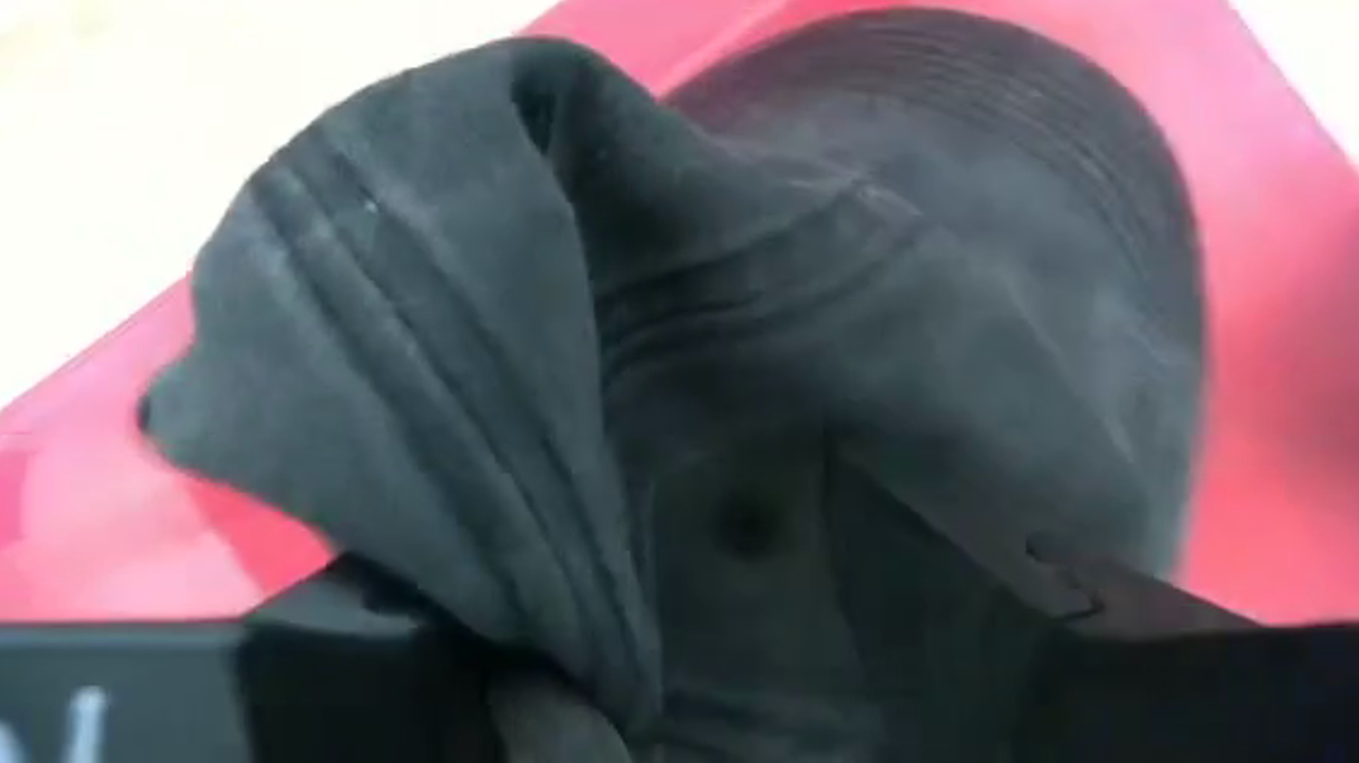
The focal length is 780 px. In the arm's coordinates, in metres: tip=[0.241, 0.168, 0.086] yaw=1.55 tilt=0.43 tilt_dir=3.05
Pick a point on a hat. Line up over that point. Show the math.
Hat: at (539, 377)
Spot straight below the gripper: (689, 472)
Gap right in the picture ≈ -0.018 m
Gap up in the picture ≈ 0.012 m
Picture right, in the arm's axes = (cos(yaw), sin(yaw)) = (cos(1.55), sin(1.55)) = (0.021, 1.000)
Picture up, in the arm's axes = (-sin(yaw), cos(yaw)) = (-1.000, 0.021)
Move = gap right × picture right + gap up × picture up = -0.018 × (0.021, 1.000) + 0.012 × (-1.000, 0.021) = (-0.012, -0.018) m
New position = tip + move = (0.241, 0.168) + (-0.012, -0.018) = (0.229, 0.150) m
Length of the move = √((-0.012)² + (-0.018)²) = 0.022 m
Lined up to begin with (within 0.02 m)? 0.022 ≥ 0.02, so no
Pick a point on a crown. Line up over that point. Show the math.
Crown: at (573, 616)
Spot straight below the gripper: (689, 472)
Gap right in the picture ≈ -0.015 m
Gap up in the picture ≈ -0.009 m
Picture right, in the arm's axes = (cos(yaw), sin(yaw)) = (cos(1.55), sin(1.55)) = (0.021, 1.000)
Picture up, in the arm's axes = (-sin(yaw), cos(yaw)) = (-1.000, 0.021)
Move = gap right × picture right + gap up × picture up = -0.015 × (0.021, 1.000) + (-0.009) × (-1.000, 0.021) = (0.009, -0.015) m
New position = tip + move = (0.241, 0.168) + (0.009, -0.015) = (0.250, 0.153) m
Length of the move = √(0.009² + (-0.015)²) = 0.017 m
Lined up to begin with (within 0.02 m)? 0.017 < 0.02, so yes
